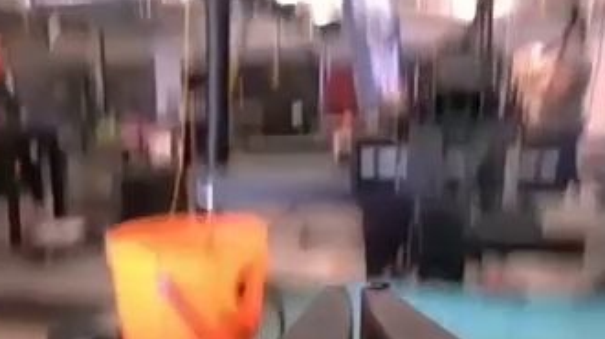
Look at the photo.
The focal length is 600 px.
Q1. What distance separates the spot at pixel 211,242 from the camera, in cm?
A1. around 72.3 centimeters

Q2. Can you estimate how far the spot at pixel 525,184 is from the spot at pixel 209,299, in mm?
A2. around 322 millimeters

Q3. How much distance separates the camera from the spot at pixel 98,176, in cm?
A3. around 484.7 centimeters

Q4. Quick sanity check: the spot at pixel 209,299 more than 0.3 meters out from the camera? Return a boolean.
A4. true

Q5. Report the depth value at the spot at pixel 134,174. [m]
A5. around 4.811 meters

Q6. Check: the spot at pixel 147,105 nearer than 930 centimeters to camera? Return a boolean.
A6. true

